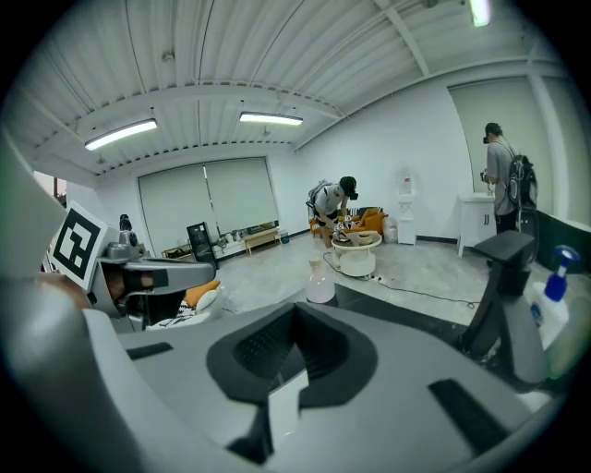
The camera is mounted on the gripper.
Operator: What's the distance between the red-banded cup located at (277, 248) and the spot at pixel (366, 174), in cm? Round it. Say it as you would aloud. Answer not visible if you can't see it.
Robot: not visible
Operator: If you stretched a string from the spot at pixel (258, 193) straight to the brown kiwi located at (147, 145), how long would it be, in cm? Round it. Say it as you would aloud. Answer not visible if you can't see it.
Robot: not visible
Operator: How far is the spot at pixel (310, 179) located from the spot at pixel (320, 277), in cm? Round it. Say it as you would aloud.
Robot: three hundred ninety centimetres
